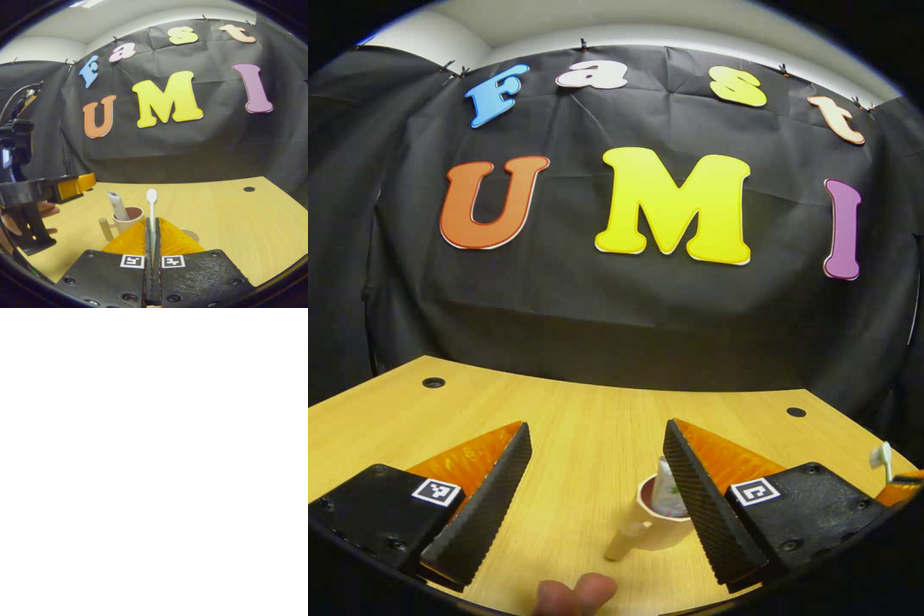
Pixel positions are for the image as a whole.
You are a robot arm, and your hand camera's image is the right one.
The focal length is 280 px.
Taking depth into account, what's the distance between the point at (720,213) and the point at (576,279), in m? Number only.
0.384
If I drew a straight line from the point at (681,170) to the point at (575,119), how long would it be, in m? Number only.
0.336
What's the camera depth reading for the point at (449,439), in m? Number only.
0.332
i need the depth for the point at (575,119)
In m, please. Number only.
0.572
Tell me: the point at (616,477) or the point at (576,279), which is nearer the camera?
point at (616,477)
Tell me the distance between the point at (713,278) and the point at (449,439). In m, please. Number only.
0.650
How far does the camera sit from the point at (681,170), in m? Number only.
0.575
